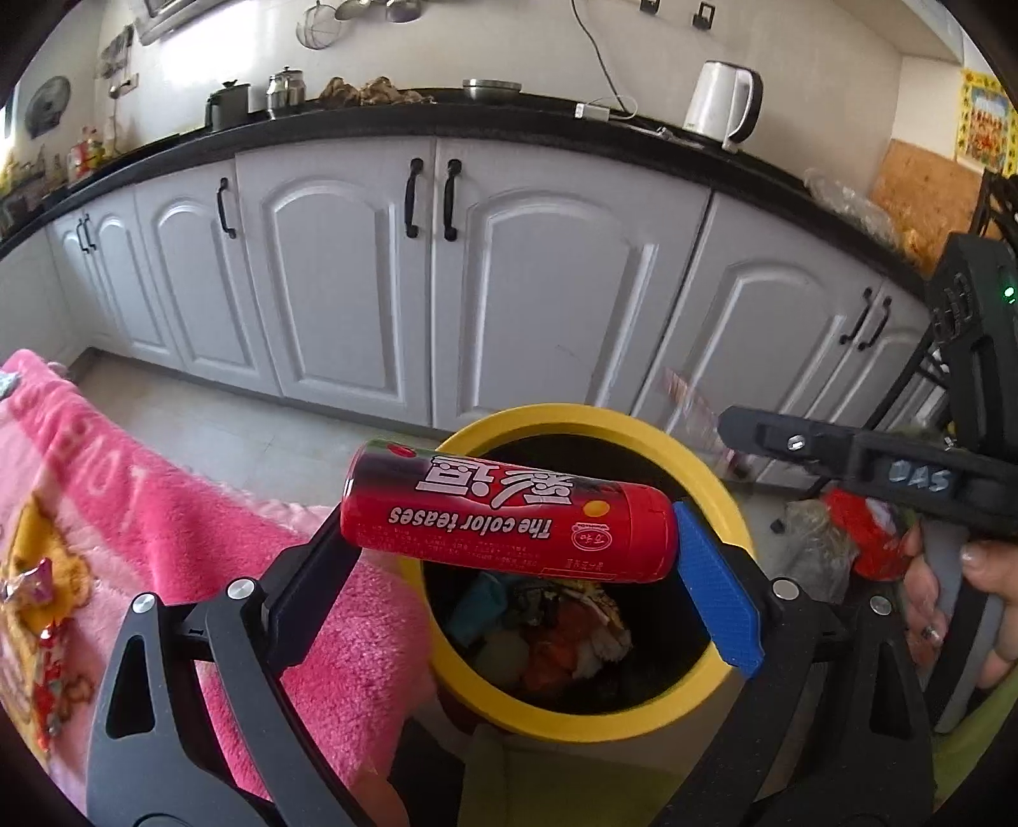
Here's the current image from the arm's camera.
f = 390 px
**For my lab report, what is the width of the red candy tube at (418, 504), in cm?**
2.7 centimetres.

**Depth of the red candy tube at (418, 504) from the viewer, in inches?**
3.4 inches.

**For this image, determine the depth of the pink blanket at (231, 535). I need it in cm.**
16.6 centimetres.

